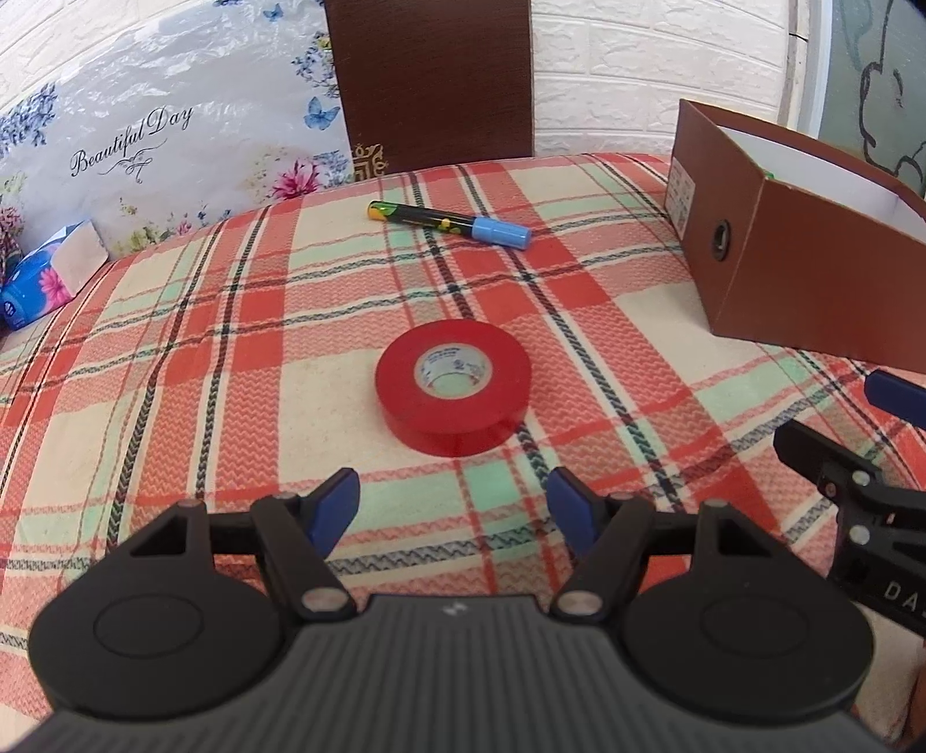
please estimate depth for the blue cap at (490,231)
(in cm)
30.3cm
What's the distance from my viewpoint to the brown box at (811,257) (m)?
0.168m
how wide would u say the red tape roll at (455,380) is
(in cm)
7.0cm
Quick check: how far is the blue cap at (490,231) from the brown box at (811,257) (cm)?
22.0cm
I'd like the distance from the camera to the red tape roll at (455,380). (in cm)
19.8cm
